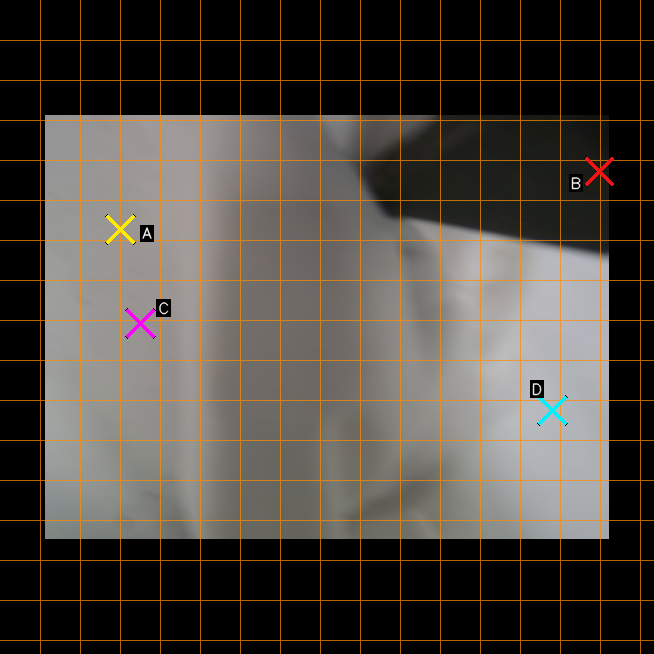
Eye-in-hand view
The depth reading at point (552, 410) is 7.8 inches.
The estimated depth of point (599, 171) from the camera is 2.4 inches.
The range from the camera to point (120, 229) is 3.4 inches.
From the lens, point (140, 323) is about 3.5 inches away.
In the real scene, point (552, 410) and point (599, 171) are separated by 6.4 inches, point to point.
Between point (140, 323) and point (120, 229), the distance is 0.9 inches.
